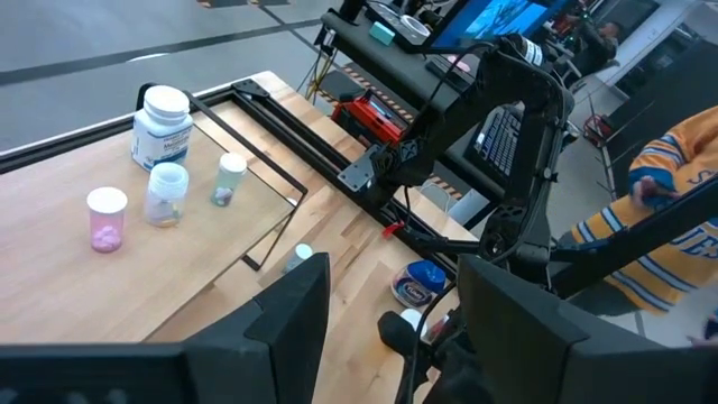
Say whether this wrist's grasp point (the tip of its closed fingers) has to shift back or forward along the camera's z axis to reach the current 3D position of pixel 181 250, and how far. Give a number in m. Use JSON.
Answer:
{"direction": "forward", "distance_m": 0.241}

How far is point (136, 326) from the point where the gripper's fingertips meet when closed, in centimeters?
27.8

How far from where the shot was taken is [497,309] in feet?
0.26

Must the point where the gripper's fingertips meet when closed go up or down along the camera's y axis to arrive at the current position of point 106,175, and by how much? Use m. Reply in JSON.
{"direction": "up", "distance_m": 0.049}

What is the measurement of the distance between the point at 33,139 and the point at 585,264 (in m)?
1.79

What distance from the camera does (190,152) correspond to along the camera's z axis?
0.43m

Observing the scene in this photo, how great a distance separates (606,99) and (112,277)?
638.4 centimetres

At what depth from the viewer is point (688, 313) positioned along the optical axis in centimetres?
293.2

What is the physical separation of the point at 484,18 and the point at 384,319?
75.1 centimetres

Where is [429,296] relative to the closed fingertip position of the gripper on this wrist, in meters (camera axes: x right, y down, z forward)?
(0.100, 0.131, 0.487)

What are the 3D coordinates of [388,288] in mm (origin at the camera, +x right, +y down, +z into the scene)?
(47, 147, 638)

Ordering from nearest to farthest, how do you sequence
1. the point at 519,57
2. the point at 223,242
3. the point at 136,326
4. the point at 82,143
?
the point at 136,326 < the point at 223,242 < the point at 519,57 < the point at 82,143

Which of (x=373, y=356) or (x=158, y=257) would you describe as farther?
(x=373, y=356)

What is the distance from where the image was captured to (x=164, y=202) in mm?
332

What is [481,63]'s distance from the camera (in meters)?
0.48

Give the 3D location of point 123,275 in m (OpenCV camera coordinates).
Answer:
(-0.206, 0.061, 0.312)

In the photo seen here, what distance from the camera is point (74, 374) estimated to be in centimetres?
3.5

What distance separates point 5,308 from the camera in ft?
0.86

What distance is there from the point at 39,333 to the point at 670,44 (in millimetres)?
6100

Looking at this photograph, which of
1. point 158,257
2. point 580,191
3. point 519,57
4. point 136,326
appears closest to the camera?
point 136,326

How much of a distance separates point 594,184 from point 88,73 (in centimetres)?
440.9

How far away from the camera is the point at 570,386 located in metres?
0.06

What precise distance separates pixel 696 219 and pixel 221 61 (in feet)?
7.61

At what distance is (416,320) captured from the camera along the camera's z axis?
0.54 metres

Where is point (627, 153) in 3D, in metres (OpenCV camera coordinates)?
(3.108, -0.609, 4.208)

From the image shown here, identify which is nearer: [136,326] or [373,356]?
[136,326]

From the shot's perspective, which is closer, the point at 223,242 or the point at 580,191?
the point at 223,242
